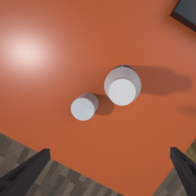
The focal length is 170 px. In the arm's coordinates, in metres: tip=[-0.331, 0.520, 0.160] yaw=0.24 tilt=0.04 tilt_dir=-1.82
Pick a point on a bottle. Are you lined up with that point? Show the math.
Bottle: pixel (122, 85)
Where the gripper would land: (119, 95)
Offset right in the image ≈ 0.009 m
Offset up in the image ≈ 0.042 m
Image right, in the arm's axes = (cos(yaw), sin(yaw)) = (cos(0.24), sin(0.24)) = (0.971, 0.238)
Image up, in the arm's axes = (-sin(yaw), cos(yaw)) = (-0.238, 0.971)
Move = offset right * image right + offset up * image up = 0.009 * (0.971, 0.238) + 0.042 * (-0.238, 0.971) = (-0.001, 0.043) m
Goal = tip + move = (-0.331, 0.520) + (-0.001, 0.043) = (-0.332, 0.563) m
Length of the move = sqrt((-0.001)^2 + 0.043^2) = 0.043 m
Lined up (within 0.02 m)? 0.043 >= 0.02, so no
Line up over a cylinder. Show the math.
Cylinder: pixel (84, 106)
Where the gripper would land: (119, 95)
Offset right in the image ≈ -0.057 m
Offset up in the image ≈ -0.009 m
Image right, in the arm's axes = (cos(yaw), sin(yaw)) = (cos(0.24), sin(0.24)) = (0.971, 0.238)
Image up, in the arm's axes = (-sin(yaw), cos(yaw)) = (-0.238, 0.971)
Move = offset right * image right + offset up * image up = -0.057 * (0.971, 0.238) + (-0.009) * (-0.238, 0.971) = (-0.053, -0.022) m
Goal = tip + move = (-0.331, 0.520) + (-0.053, -0.022) = (-0.384, 0.498) m
Length of the move = sqrt((-0.053)^2 + (-0.022)^2) = 0.057 m
Lined up to begin with (within 0.02 m)? 0.057 >= 0.02, so no
